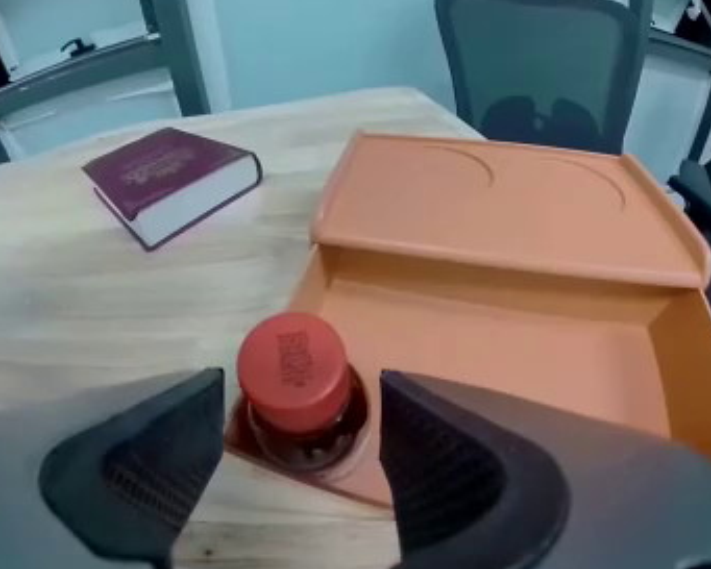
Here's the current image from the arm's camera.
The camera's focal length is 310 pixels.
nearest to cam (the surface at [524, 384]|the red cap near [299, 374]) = The red cap near [299, 374].
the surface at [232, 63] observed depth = 786 mm.
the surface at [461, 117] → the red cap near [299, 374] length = 769 mm.
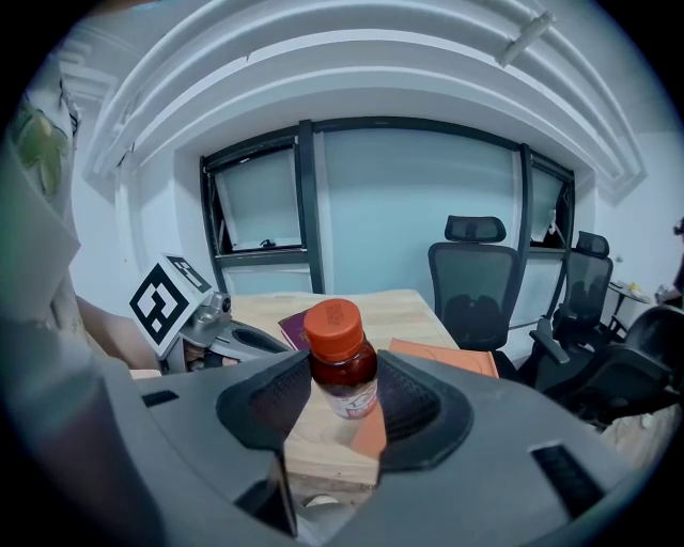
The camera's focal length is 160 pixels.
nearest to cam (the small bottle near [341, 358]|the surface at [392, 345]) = The small bottle near [341, 358].
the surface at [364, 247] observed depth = 1129 mm.
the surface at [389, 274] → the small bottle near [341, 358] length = 1125 mm.
